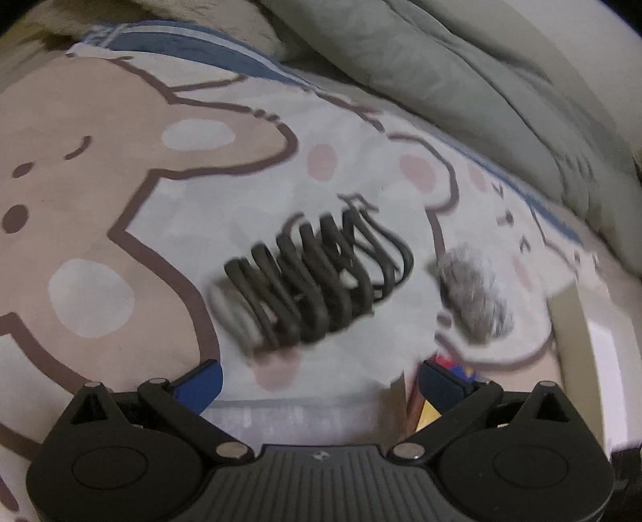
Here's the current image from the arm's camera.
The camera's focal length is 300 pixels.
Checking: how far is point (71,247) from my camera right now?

I'd estimate 0.136 m.

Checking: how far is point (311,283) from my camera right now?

I'd estimate 0.151 m.

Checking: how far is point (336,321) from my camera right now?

I'd estimate 0.151 m.

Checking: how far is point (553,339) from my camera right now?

I'd estimate 0.272 m.

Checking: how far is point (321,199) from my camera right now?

I'd estimate 0.232 m.

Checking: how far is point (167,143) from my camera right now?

I'd estimate 0.202 m.

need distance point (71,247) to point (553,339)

roughly 0.456 m

